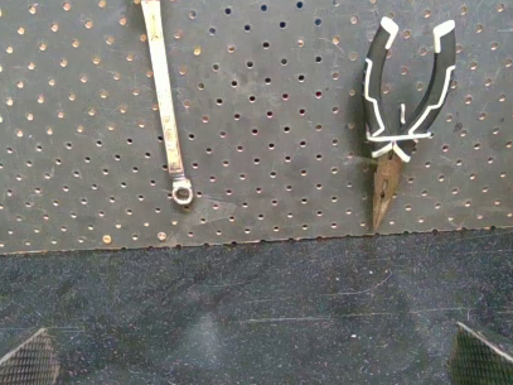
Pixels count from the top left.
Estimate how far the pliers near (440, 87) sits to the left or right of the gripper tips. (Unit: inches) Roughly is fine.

Right 5 in

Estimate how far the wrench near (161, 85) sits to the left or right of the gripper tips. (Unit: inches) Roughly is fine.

Left 3 in

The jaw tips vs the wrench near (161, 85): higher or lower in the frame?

Lower

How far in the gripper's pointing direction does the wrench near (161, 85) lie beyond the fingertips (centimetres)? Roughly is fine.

25 cm

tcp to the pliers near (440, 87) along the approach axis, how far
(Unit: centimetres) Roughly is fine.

22 cm

